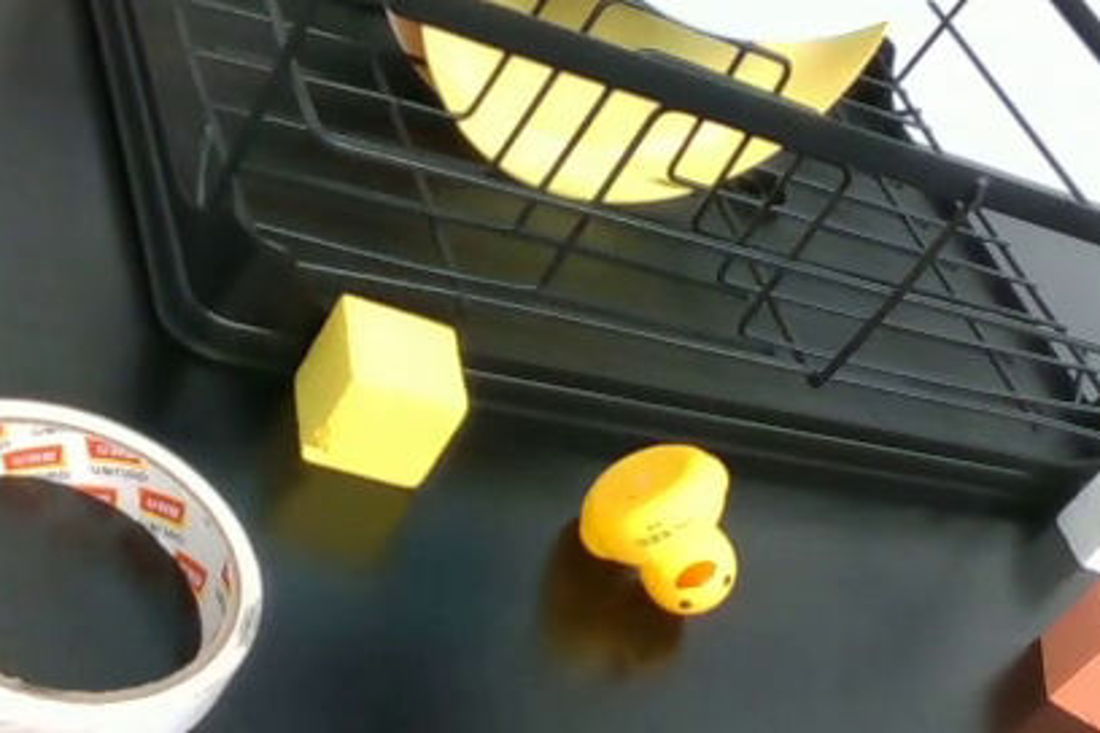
**Question:** The yellow block at (381, 400) — how wide is it in reality, in inches?
**Answer:** 2.0

**Question:** From where this photo was taken, how far away is the yellow block at (381, 400), in inches?
**Answer:** 17.7

